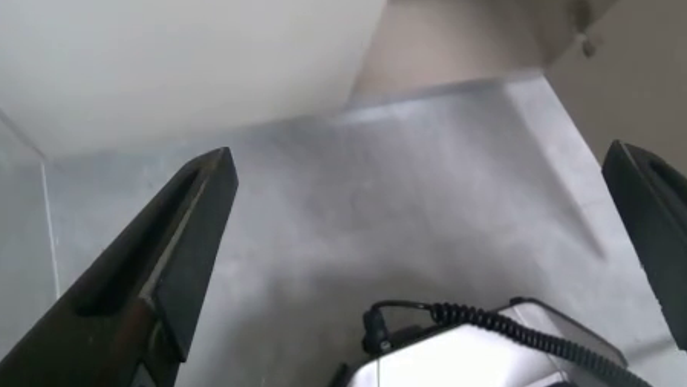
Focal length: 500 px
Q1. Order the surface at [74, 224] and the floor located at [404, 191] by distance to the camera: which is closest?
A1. surface at [74, 224]

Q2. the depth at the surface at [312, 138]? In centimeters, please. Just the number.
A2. 82.1

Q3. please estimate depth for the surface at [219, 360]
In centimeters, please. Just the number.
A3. 70.5

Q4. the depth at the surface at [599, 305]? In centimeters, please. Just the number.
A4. 83.9

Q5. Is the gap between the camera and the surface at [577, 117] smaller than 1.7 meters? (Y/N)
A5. Y

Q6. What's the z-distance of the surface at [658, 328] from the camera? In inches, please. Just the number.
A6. 33.8

